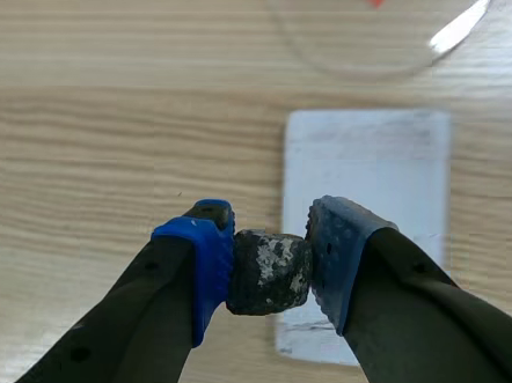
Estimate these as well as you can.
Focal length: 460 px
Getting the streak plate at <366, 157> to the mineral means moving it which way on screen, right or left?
Left
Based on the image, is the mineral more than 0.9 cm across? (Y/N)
Y
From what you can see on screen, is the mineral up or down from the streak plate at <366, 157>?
Down
